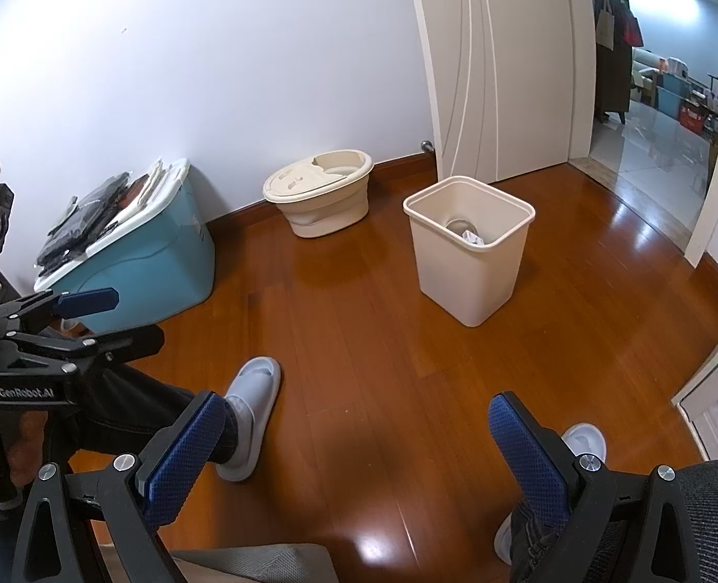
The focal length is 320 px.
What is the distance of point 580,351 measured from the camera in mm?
600

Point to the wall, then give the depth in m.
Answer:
[177,79], 0.752 m

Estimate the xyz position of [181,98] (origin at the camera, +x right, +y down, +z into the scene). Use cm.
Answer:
(-59.0, -65.0, 80.3)

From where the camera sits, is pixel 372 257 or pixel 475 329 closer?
pixel 475 329

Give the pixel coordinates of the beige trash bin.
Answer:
(467, 250)

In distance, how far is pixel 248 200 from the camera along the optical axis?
116.4cm

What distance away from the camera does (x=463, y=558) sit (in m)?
0.381

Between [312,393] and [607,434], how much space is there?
649 mm

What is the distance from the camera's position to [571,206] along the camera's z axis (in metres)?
0.967

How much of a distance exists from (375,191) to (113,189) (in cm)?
94.5

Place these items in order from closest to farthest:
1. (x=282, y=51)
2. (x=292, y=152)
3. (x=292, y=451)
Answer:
(x=292, y=451) < (x=282, y=51) < (x=292, y=152)

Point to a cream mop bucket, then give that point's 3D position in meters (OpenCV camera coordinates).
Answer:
(320, 198), at (-0.119, -0.285, 0.945)

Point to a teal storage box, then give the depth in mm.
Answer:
[152,265], 770 mm

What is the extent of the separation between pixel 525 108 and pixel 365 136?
2.153 ft

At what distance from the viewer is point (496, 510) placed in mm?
427

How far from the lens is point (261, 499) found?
512mm

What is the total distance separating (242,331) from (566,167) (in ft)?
4.886

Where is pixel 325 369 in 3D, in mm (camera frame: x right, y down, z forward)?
(-76, 177, 704)

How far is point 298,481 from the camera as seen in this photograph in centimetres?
53.3

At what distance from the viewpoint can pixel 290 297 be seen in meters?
0.883

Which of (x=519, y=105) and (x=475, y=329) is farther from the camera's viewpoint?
(x=519, y=105)
